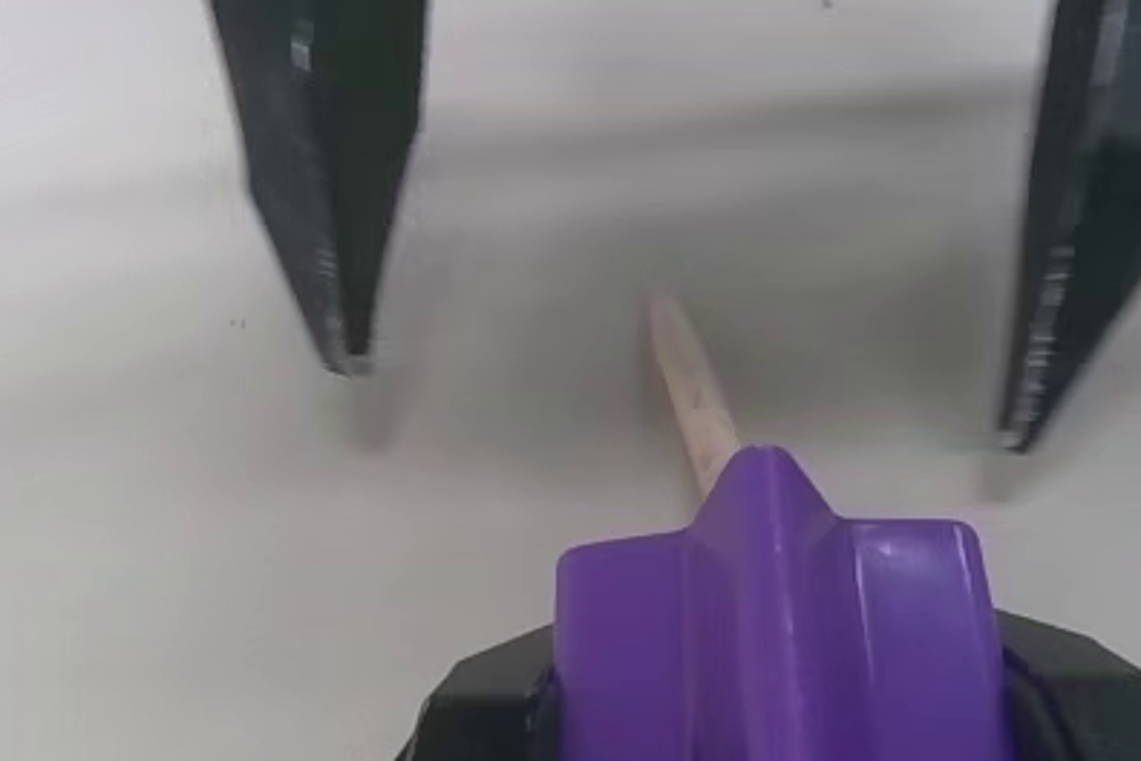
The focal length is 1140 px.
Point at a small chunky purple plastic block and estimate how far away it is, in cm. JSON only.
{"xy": [782, 716], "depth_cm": 6.8}
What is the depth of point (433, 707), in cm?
7.6
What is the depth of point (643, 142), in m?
0.151
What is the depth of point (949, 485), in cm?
11.6
